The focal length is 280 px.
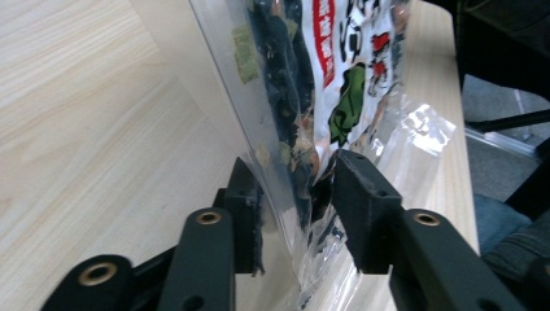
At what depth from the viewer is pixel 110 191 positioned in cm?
14.7

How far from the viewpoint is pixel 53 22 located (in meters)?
0.223

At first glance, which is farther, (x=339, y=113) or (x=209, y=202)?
(x=209, y=202)

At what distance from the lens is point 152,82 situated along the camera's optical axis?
20.1 centimetres

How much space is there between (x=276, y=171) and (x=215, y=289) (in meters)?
0.045

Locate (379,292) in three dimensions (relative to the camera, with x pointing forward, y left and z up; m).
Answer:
(0.138, -0.052, -0.068)

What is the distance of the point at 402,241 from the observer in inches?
2.72

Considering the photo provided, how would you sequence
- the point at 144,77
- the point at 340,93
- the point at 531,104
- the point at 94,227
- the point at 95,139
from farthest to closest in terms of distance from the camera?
1. the point at 531,104
2. the point at 144,77
3. the point at 95,139
4. the point at 94,227
5. the point at 340,93

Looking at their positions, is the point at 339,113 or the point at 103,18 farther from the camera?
the point at 103,18

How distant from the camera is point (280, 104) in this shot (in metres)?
0.083

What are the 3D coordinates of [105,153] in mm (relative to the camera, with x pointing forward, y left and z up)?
(160, 97, 1)

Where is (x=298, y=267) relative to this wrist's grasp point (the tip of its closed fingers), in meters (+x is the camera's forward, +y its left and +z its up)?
(0.001, 0.000, -0.038)

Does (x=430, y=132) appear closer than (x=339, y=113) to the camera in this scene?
No

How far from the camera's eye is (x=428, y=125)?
0.736 ft

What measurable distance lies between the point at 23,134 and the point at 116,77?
66mm

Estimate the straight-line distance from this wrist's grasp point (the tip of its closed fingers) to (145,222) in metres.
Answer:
0.083

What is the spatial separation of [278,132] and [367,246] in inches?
1.63

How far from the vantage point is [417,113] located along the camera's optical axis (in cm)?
23.1

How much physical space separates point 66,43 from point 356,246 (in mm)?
248

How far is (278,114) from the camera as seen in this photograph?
8.4 cm

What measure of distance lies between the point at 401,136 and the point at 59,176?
0.719 ft

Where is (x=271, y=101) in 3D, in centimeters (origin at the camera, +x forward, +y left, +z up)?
(8.2, 0.1, 1.6)

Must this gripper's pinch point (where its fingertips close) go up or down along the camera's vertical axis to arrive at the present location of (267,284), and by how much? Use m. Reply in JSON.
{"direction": "down", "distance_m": 0.053}

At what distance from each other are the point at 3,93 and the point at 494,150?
4.567ft

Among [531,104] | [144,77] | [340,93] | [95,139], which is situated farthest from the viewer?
[531,104]

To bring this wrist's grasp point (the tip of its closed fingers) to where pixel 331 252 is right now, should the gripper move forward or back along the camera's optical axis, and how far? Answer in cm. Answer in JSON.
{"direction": "forward", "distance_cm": 2.8}

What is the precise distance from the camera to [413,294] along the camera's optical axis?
6.6 centimetres
